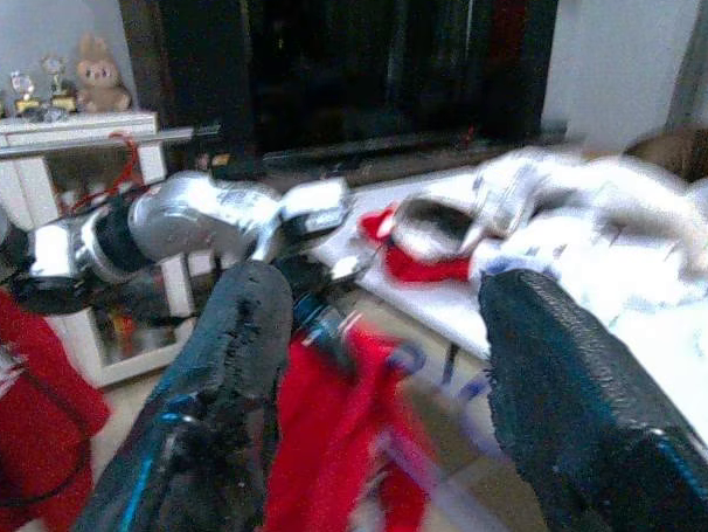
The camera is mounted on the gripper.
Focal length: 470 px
Prompt: Please report the distance between the lens and the spot at (x=431, y=219). [cm]
Response: 73.2

Prompt: Measure how far the spot at (x=617, y=236) and the spot at (x=431, y=219) are from each other. [cm]
Response: 26.5

Prompt: Which is nearest the camera out of the spot at (x=146, y=195) and the spot at (x=617, y=236)?
Response: spot at (x=146, y=195)

Prompt: Report the point-to-point distance between the spot at (x=542, y=320) and the spot at (x=146, y=195). [cm]
Response: 37.4

Prompt: Find the distance between the spot at (x=688, y=234) and the camera. [cm]
Response: 63.7

Prompt: How far is the spot at (x=481, y=225) to the spot at (x=688, y=234), in cm?
Response: 27.7

Prompt: Does the spot at (x=542, y=320) appear closer to the camera than the spot at (x=481, y=225) in this picture? Return a boolean.
Response: True

Prompt: How far back from the lens is the spot at (x=625, y=285), in cm?
Response: 63.1

